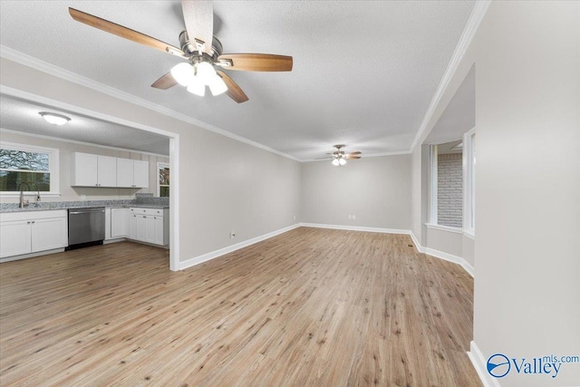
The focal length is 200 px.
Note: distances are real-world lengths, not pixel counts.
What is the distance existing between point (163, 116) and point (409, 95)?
3506 millimetres

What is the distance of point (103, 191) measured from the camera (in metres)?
5.48

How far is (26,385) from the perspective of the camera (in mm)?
1337

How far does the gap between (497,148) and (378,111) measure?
2.24 metres

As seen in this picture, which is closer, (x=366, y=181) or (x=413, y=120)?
(x=413, y=120)

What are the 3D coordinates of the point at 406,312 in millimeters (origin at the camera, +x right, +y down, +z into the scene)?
(1228, 1252, 2152)

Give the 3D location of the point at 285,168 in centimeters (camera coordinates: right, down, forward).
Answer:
(-13, -83, 671)

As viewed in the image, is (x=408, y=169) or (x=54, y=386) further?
(x=408, y=169)

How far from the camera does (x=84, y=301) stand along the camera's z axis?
2.36 meters

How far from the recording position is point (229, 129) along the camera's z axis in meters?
4.06

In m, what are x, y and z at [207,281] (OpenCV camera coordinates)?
(-1.18, 1.25, 2.91)

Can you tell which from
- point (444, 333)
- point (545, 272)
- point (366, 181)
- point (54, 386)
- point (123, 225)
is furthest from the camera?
point (366, 181)

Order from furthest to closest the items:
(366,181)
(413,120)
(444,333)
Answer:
1. (366,181)
2. (413,120)
3. (444,333)

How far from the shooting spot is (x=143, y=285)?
2793mm

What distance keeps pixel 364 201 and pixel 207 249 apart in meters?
4.98

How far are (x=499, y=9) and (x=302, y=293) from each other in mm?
2900

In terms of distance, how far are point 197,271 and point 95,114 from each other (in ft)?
8.12

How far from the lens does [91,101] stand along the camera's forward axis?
236 centimetres

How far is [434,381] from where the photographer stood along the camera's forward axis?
4.48 feet

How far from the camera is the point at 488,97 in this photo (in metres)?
1.30

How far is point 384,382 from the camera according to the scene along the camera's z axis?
1.36 meters

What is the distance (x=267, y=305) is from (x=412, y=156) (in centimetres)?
555

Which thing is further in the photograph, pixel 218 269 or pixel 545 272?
pixel 218 269
